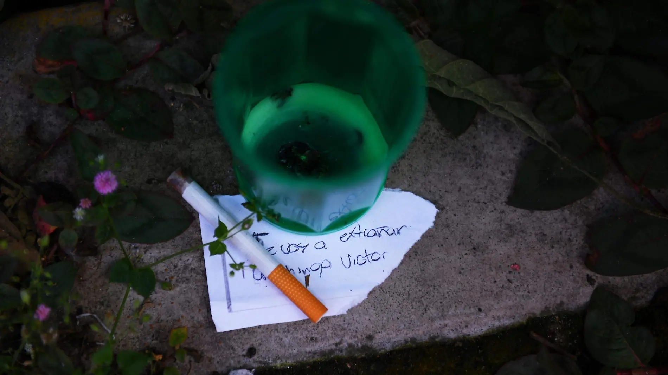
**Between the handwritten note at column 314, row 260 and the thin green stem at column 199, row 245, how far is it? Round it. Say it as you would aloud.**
Two inches.

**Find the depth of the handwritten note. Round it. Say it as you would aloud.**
Nine inches.

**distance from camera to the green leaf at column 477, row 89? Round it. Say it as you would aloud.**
Eight inches.

